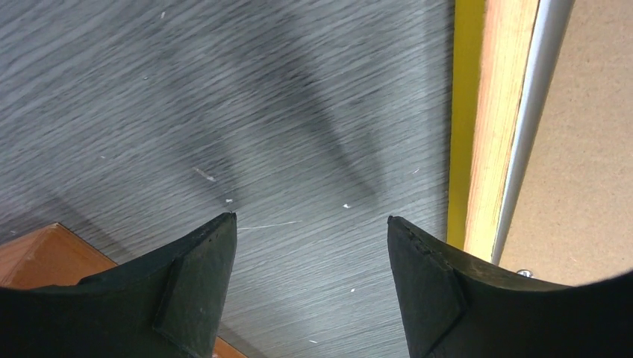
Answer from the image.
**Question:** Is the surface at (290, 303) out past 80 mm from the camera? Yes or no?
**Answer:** Yes.

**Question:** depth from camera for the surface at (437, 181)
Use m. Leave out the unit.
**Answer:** 0.152

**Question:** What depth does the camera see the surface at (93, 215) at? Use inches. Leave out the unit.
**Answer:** 5.9

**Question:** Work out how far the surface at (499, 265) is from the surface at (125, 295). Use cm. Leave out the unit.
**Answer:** 20.5

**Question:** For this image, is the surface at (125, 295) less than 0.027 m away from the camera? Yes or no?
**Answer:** No.

